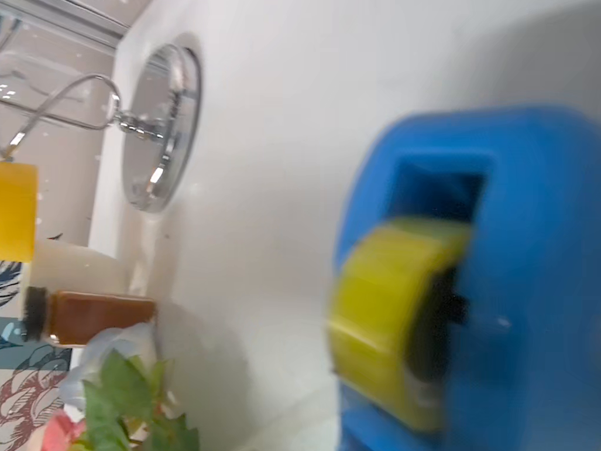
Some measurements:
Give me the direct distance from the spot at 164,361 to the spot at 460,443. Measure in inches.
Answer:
About 9.8 inches.
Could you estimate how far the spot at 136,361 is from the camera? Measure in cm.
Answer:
About 27.2 centimeters.
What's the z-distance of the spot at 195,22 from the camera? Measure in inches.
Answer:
About 14.2 inches.
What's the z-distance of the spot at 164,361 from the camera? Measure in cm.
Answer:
About 29.4 centimeters.
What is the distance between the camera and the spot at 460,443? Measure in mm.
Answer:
About 98 millimeters.
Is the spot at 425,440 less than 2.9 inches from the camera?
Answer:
No.
